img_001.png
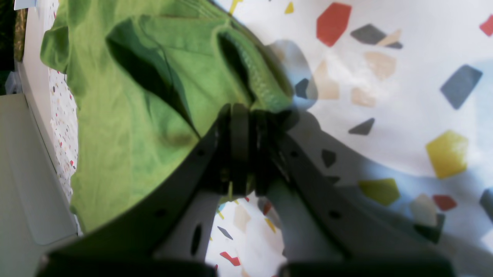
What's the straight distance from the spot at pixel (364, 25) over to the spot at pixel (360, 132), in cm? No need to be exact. roughly 4 centimetres
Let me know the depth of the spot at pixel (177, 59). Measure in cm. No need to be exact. roughly 13 centimetres
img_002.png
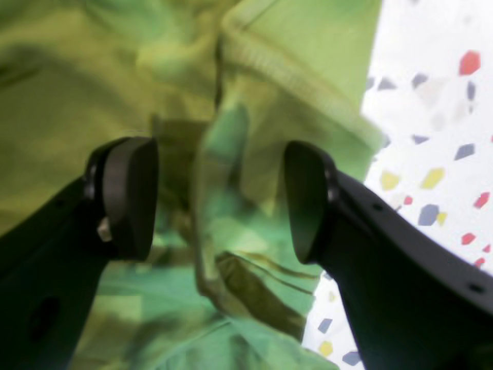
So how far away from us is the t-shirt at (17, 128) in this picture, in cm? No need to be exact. roughly 10 centimetres
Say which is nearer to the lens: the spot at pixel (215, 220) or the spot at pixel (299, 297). the spot at pixel (215, 220)
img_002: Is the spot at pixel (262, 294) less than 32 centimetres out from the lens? yes
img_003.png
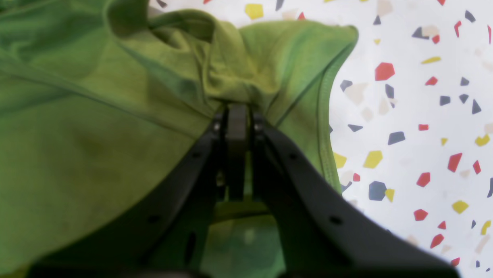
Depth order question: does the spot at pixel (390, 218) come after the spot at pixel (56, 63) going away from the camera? yes
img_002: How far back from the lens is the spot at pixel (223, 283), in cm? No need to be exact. roughly 13 centimetres
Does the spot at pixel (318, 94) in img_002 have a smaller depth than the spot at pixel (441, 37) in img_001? no
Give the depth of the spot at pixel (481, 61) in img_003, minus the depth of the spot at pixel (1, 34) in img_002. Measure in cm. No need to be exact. 6 centimetres
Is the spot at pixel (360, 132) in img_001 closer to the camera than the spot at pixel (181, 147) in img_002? yes
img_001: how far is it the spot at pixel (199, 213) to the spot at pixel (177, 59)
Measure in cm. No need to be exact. roughly 10 centimetres
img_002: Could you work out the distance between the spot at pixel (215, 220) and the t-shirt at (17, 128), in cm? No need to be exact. roughly 9 centimetres
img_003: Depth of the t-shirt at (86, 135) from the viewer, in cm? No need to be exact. roughly 13 centimetres
